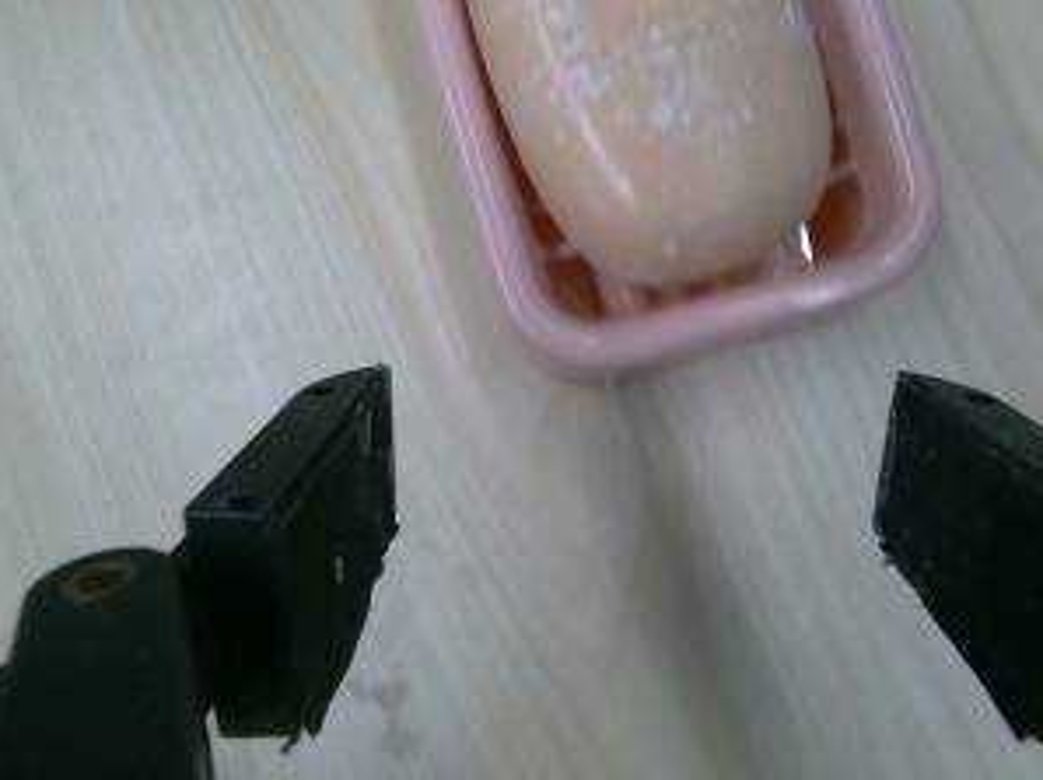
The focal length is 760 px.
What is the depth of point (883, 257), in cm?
13.9
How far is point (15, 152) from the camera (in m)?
0.175
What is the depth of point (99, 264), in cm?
17.3
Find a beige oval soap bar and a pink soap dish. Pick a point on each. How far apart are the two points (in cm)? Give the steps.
Beige oval soap bar: pixel (642, 36), depth ~ 13.0 cm
Pink soap dish: pixel (607, 327), depth ~ 13.8 cm
Difference in the image plane ~ 5.0 cm
Depth difference = 13.8 - 13.0 = 0.8 cm
Total distance = sqrt(difference in the image plane**2 + depth difference**2) = sqrt(5.0**2 + 0.8**2) = 5.1 cm
